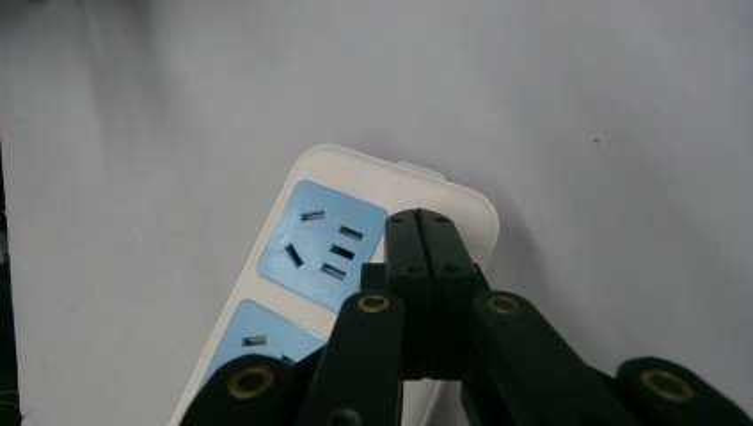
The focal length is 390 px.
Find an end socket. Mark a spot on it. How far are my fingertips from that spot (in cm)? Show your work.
Where the fingertips would meet: at (406, 235), depth ≈ 11.2 cm
End socket: at (320, 245), depth ≈ 12.0 cm
Forward = object depth − fingertip depth = 12.0 − 11.2 = 0.8 cm
Right of the fingertips ≈ -2.6 cm
Down from the fingertips ≈ 0.4 cm
Total distance = √(forward² + right² + down²) = √(0.8² + (-2.6)² + 0.4²) = 2.7 cm
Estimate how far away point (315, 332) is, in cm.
11.3
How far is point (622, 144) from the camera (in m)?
0.134
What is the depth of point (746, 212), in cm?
11.9
